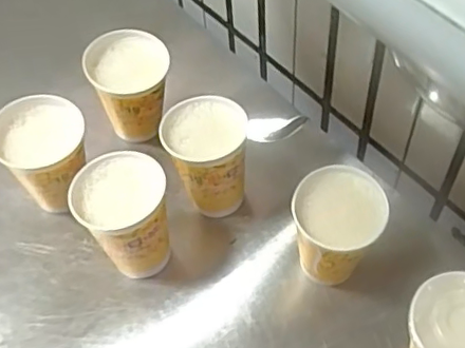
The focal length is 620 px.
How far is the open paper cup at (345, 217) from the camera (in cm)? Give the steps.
Endpoints: (336, 164), (336, 285)
Physical size ≈ 10.7 cm
Size in pixels = 285 - 164 = 121 px
Distance from the camera = focal length × physical size / size in pixels = 620 × 10.7 / 121 = 54.8 cm
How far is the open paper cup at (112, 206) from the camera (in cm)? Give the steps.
Endpoints: (130, 150), (130, 278)
Physical size ≈ 11.4 cm
Size in pixels = 278 - 150 = 128 px
Distance from the camera = focal length × physical size / size in pixels = 620 × 11.4 / 128 = 55.2 cm
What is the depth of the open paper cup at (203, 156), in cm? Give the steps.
Endpoints: (206, 95), (206, 216)
Physical size ≈ 11.7 cm
Size in pixels = 216 - 95 = 121 px
Distance from the camera = focal length × physical size / size in pixels = 620 × 11.7 / 121 = 60.0 cm
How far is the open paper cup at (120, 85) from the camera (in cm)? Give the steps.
Endpoints: (128, 28), (128, 142)
Physical size ≈ 11.5 cm
Size in pixels = 142 - 28 = 114 px
Distance from the camera = focal length × physical size / size in pixels = 620 × 11.5 / 114 = 62.5 cm
